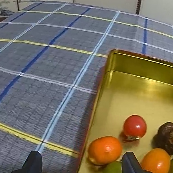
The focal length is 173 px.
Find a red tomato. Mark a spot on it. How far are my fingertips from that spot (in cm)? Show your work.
Where the fingertips would meet: pixel (80, 154), depth ≈ 13.1 cm
Red tomato: pixel (134, 126), depth ≈ 20.3 cm
Ahead = object depth - fingertip depth = 20.3 - 13.1 = 7.2 cm
Right of the fingertips ≈ 6.6 cm
Down from the fingertips ≈ -1.3 cm
Distance = sqrt(ahead^2 + right^2 + down^2) = sqrt(7.2^2 + 6.6^2 + (-1.3)^2) = 9.9 cm
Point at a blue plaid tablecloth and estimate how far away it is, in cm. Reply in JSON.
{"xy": [13, 93], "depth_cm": 27.0}
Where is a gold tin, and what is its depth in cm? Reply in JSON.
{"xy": [139, 65], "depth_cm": 28.0}
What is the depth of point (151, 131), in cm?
22.9
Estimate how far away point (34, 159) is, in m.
0.101
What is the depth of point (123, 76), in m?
0.299
